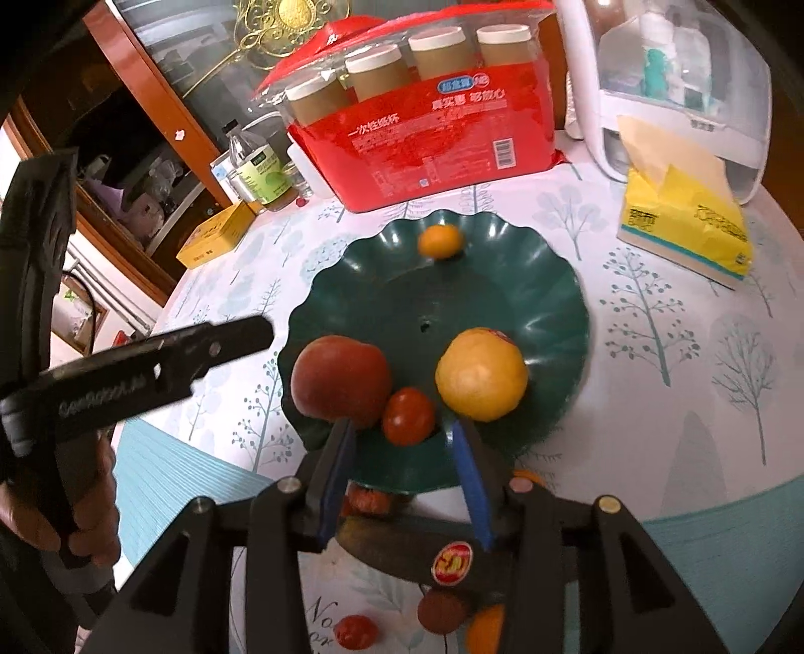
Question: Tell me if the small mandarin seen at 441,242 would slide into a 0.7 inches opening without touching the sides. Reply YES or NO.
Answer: NO

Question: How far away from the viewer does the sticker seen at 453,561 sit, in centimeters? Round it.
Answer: 13 centimeters

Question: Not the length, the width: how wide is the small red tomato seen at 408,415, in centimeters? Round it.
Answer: 4 centimeters

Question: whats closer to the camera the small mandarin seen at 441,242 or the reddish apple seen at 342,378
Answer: The reddish apple

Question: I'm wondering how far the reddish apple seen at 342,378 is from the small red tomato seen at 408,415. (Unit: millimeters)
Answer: 45 millimeters

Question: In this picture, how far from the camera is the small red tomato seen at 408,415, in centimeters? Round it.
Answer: 18 centimeters

